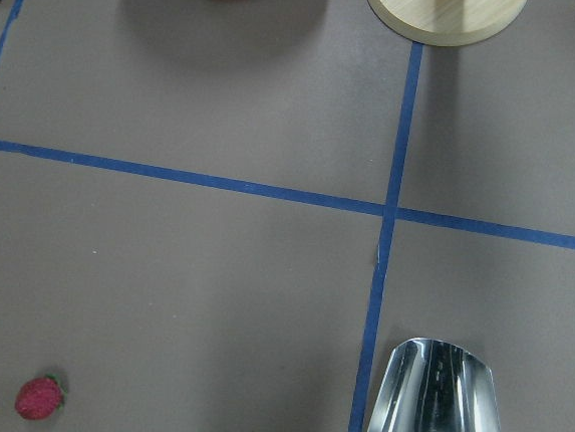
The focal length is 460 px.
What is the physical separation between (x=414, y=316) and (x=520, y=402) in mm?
97

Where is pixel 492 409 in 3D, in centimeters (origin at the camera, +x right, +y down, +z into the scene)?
(14.8, 14.0, 33.6)

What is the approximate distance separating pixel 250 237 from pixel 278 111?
117mm

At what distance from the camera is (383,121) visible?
0.404m

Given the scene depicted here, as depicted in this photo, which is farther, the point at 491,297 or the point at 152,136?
the point at 152,136

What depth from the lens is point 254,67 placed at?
1.402 feet

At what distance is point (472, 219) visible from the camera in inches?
14.90

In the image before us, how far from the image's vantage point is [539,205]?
0.375 meters

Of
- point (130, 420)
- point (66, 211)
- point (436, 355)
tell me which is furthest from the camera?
point (66, 211)

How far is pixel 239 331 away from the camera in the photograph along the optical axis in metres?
0.380

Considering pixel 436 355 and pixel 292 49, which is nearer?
pixel 436 355

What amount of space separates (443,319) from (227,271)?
178 millimetres

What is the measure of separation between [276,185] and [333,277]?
0.305ft

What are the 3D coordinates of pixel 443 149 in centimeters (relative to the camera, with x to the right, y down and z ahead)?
(13.3, -5.7, 39.3)

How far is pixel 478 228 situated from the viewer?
1.235 feet

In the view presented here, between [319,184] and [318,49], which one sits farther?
[318,49]

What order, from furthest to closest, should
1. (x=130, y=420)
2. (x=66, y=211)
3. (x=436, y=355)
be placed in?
(x=66, y=211), (x=130, y=420), (x=436, y=355)

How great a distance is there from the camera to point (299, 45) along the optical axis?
0.427 metres

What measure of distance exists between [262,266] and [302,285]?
0.037 meters

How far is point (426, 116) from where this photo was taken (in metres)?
0.401

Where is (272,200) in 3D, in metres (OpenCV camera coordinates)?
(-0.013, -0.013, 0.399)

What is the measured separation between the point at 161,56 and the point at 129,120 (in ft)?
0.225

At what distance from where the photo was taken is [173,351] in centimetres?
38.2
